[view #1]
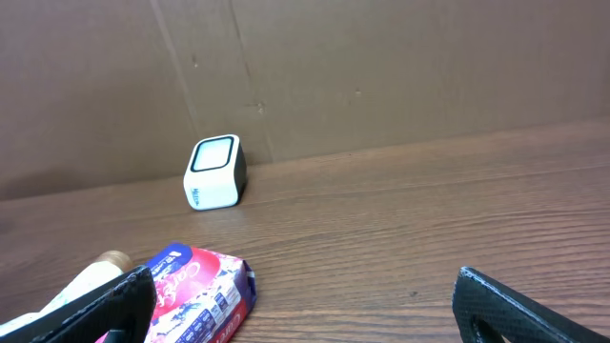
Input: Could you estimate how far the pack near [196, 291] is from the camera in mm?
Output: 280 millimeters
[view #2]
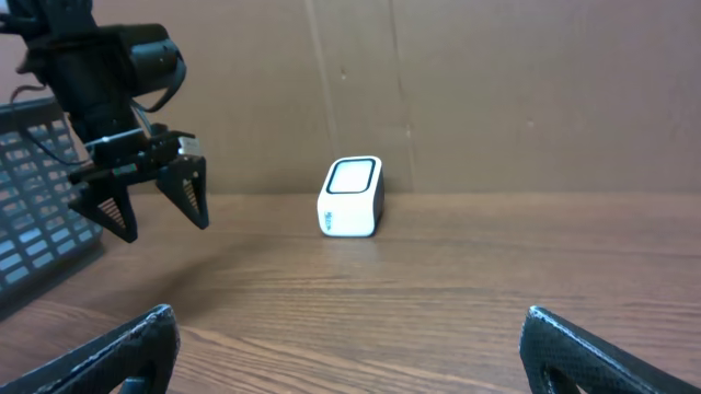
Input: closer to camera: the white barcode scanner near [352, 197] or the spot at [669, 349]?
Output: the spot at [669, 349]
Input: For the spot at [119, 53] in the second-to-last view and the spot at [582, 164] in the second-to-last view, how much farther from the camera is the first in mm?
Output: 168 millimeters
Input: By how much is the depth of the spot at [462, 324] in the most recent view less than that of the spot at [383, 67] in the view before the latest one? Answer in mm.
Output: 200 millimeters
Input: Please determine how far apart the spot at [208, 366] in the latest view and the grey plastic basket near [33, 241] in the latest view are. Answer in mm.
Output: 378 millimeters
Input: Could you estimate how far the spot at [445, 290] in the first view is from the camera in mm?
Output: 293 millimeters
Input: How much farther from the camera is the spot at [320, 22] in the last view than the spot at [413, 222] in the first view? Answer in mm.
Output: 207 millimeters
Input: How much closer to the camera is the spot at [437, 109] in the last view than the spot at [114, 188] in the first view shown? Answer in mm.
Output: 126 millimeters
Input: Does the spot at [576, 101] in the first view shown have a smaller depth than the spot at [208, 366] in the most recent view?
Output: nope
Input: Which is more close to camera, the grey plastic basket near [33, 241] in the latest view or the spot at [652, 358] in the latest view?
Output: the spot at [652, 358] in the latest view
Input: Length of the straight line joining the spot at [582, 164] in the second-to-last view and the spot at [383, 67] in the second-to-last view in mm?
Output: 328 millimeters
